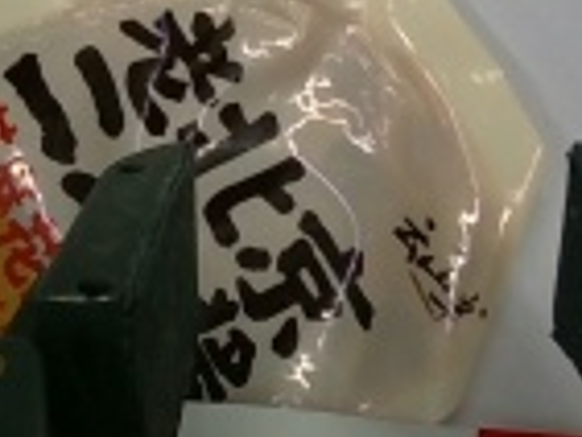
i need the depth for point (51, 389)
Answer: 7.2 centimeters
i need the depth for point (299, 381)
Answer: 12.9 centimeters
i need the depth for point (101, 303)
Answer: 7.0 centimeters
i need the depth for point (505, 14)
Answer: 14.7 centimeters
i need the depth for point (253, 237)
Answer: 13.1 centimeters
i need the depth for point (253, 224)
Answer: 13.2 centimeters
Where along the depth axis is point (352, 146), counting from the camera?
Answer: 13.5 centimeters
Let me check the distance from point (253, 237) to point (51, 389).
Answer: 6.2 centimeters
